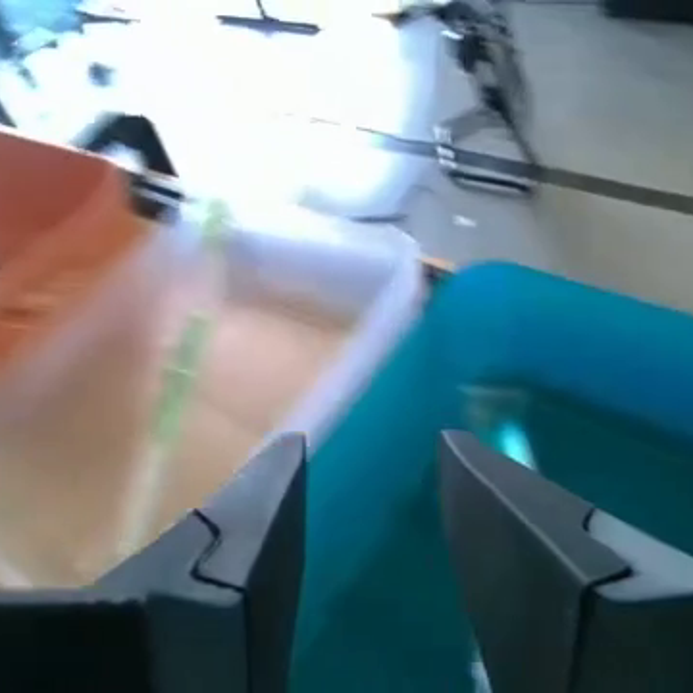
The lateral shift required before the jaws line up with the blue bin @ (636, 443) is 10.6 centimeters right.
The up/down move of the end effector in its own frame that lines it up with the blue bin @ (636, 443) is 6.0 centimeters down.
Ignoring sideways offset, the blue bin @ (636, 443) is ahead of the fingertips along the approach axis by 11.0 centimeters.
